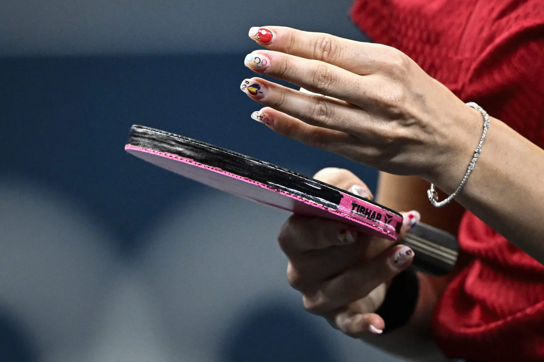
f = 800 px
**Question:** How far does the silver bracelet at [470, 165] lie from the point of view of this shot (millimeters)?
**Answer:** Close to 452 millimeters.

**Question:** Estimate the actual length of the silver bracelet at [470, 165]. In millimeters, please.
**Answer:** Roughly 63 millimeters at its longest.

